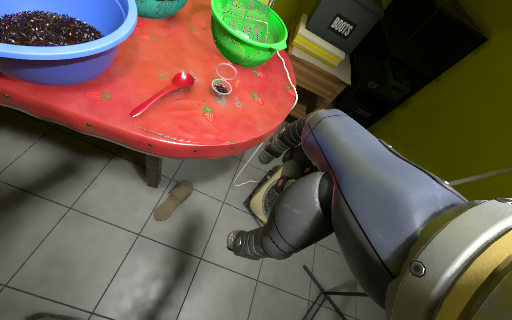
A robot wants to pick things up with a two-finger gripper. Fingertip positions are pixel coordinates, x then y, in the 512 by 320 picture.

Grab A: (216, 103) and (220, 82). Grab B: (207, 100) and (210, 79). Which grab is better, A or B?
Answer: A

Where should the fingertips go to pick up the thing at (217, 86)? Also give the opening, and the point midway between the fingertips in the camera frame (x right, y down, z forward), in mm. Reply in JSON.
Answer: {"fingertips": [[208, 88], [230, 97]], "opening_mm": 61, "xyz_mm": [-94, -173, 567]}

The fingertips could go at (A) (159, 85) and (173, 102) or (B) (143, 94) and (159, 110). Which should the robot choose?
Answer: A

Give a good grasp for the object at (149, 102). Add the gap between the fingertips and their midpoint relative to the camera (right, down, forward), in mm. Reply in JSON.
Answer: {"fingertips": [[156, 91], [187, 93]], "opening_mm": 68, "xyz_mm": [-194, -158, 513]}

